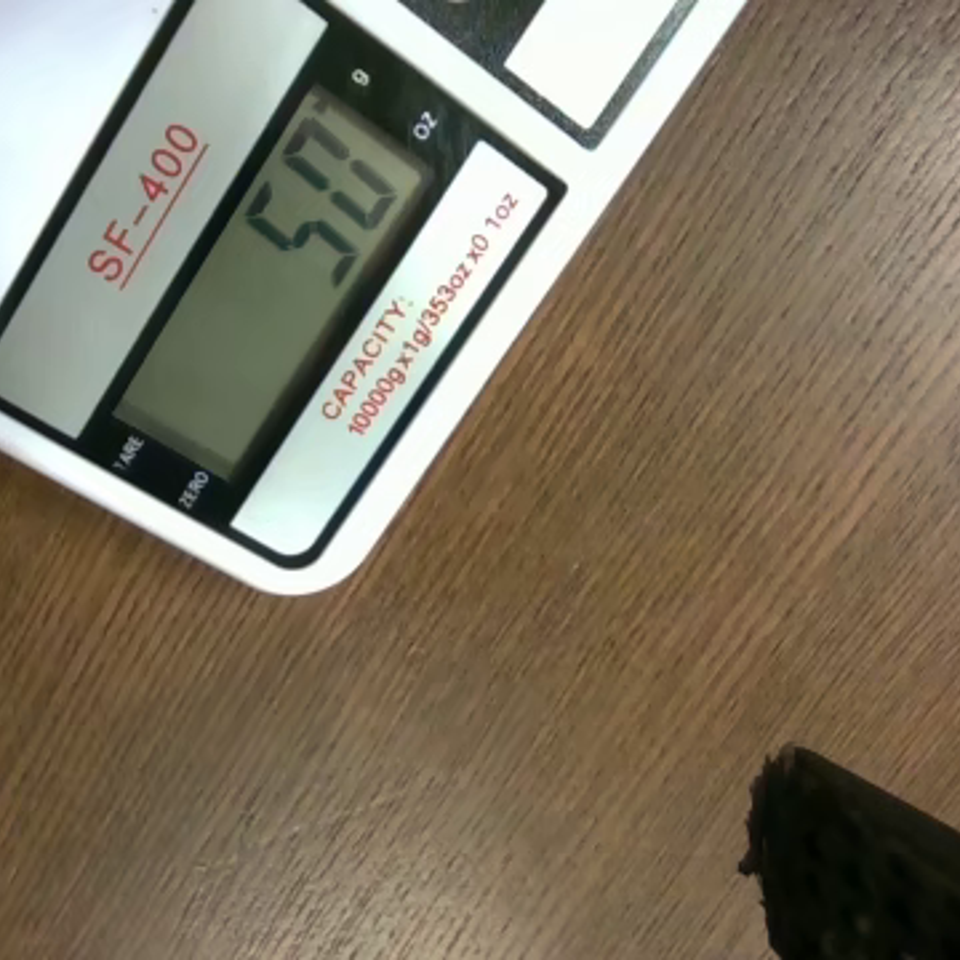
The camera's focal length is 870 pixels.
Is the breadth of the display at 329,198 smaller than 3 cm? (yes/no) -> Yes.
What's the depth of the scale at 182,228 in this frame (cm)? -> Roughly 11.5 cm.
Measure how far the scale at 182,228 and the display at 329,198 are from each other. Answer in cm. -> Roughly 2.0 cm.
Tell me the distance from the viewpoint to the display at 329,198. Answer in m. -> Roughly 0.117 m.
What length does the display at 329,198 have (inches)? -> Roughly 2.0 in.
